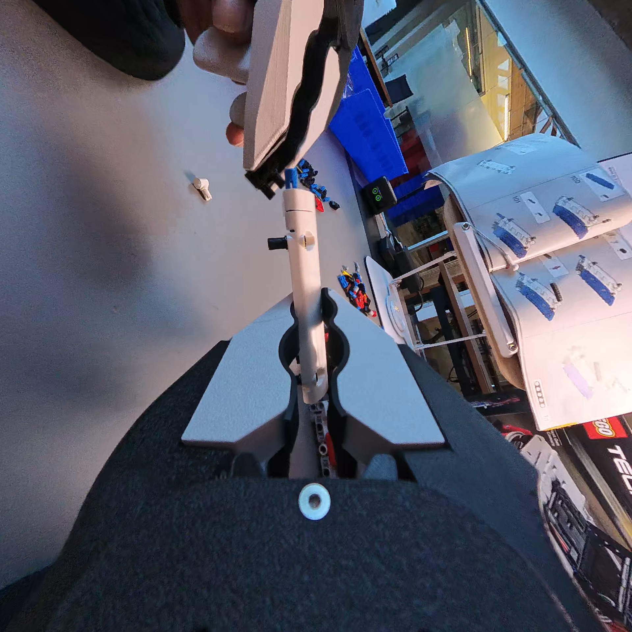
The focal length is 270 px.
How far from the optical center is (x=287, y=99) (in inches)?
4.69

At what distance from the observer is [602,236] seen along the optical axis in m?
0.386

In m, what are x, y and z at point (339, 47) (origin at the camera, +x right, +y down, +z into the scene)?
(0.015, -0.166, 0.164)

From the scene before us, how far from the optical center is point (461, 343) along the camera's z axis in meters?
1.709

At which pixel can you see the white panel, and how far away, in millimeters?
(302, 283), 114 millimeters

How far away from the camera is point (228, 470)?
0.060 meters

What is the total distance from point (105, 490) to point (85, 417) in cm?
7.2

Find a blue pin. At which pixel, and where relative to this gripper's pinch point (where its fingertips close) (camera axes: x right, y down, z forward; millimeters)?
[290, 177], offset (-10, -40, -48)

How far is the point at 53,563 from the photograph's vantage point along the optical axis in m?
0.088

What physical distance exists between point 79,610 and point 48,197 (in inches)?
6.02

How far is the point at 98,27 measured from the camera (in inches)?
6.09

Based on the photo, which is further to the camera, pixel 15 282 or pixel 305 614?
pixel 15 282

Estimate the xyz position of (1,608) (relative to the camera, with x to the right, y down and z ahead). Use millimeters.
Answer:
(-88, 82, 74)

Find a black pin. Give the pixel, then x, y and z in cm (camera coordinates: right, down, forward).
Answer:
(277, 243), at (-1.6, -3.0, 11.1)

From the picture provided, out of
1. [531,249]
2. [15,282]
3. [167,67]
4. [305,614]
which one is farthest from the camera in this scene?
[531,249]

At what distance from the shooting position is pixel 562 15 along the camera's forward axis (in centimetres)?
336.8

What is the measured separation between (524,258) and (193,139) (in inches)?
17.41

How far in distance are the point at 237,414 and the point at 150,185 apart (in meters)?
0.165

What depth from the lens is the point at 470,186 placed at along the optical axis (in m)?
0.421

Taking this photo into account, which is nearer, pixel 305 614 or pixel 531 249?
pixel 305 614
